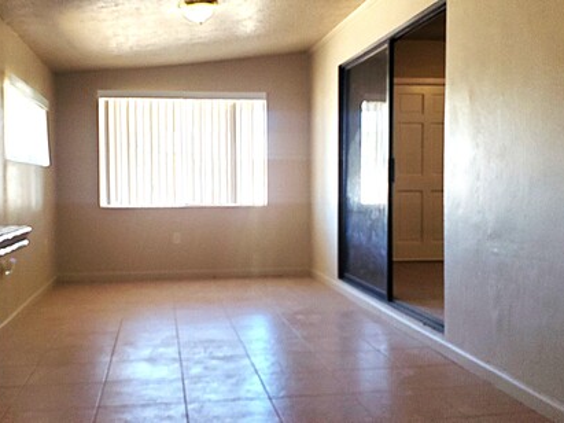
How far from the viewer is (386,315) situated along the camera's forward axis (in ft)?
15.1

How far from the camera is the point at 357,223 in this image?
5.41 meters

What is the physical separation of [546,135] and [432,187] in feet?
15.9

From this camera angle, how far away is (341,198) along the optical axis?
5795 mm

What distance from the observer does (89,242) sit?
6666 mm

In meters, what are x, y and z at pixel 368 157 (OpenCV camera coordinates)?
(0.64, -0.40, 5.11)

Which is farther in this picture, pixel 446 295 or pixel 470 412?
pixel 446 295

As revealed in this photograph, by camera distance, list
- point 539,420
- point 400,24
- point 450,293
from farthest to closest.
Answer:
point 400,24, point 450,293, point 539,420

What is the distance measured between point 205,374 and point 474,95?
6.07 ft

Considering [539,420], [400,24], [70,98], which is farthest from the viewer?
[70,98]

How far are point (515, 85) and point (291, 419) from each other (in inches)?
64.8

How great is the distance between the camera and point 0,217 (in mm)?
4361

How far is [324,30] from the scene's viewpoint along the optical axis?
5.87m

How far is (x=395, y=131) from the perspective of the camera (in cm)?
742

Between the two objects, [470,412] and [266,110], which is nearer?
[470,412]

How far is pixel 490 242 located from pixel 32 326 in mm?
2980

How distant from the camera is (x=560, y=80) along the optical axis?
2583 mm

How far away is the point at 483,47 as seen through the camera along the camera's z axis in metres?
3.22

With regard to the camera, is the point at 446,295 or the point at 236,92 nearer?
the point at 446,295

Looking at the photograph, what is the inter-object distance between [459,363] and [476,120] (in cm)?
121

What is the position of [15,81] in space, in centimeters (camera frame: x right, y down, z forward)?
(-185, -90, 484)

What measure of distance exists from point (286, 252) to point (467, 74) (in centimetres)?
378

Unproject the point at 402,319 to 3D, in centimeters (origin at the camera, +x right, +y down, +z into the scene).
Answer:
(75, 67, 433)
